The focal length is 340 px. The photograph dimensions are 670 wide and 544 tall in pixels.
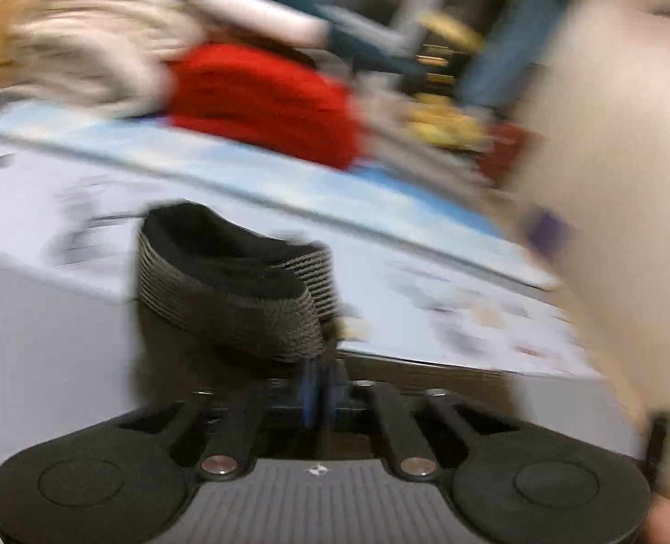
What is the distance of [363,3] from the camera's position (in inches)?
70.70

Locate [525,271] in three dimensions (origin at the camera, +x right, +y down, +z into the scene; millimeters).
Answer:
(705, -5, 1106)

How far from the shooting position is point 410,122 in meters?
1.736

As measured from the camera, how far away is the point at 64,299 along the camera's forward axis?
29.2cm

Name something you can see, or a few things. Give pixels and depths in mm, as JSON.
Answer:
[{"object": "folded red garment", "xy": [262, 99], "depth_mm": 808}]

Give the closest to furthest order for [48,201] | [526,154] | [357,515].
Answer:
[357,515], [48,201], [526,154]

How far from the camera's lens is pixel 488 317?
0.714 m

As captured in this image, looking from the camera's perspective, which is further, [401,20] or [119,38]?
[401,20]

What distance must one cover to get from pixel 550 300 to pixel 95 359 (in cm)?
128.8

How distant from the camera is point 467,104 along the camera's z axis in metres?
2.010

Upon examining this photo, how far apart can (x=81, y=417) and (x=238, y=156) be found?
0.730 meters

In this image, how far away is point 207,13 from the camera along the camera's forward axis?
71.0 centimetres

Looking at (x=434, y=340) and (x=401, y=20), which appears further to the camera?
(x=401, y=20)

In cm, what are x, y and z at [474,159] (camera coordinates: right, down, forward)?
(82.3, -66.6, 178.9)

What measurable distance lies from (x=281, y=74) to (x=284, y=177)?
0.966ft

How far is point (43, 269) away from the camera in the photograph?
302 millimetres

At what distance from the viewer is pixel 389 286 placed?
0.632 m

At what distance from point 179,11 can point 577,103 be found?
6.588 feet
